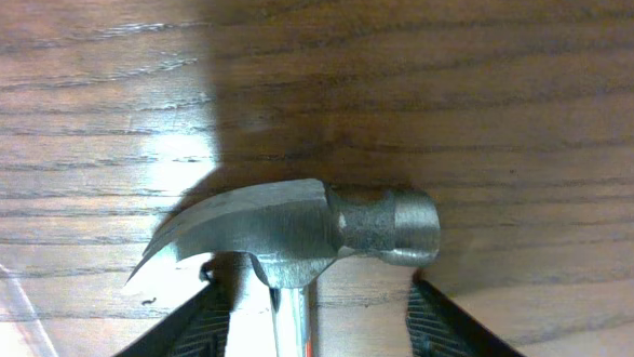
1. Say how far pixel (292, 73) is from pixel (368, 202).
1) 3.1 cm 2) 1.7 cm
1
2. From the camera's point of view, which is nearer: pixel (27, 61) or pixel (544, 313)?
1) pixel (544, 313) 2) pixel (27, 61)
2
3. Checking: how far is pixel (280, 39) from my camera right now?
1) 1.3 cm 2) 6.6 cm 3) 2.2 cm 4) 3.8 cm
2
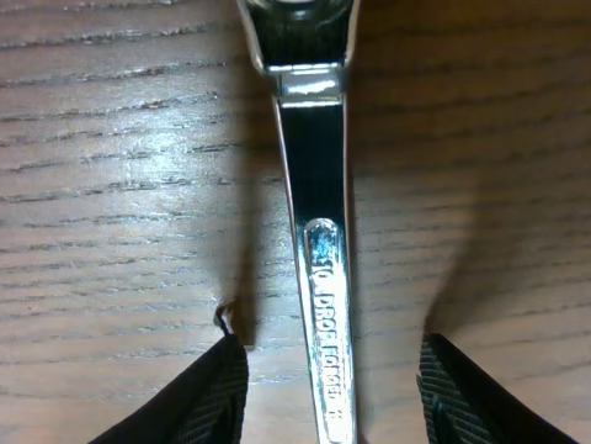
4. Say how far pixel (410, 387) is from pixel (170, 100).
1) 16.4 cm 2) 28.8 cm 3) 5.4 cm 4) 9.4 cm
4
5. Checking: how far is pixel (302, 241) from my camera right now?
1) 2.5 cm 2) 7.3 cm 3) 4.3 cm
2
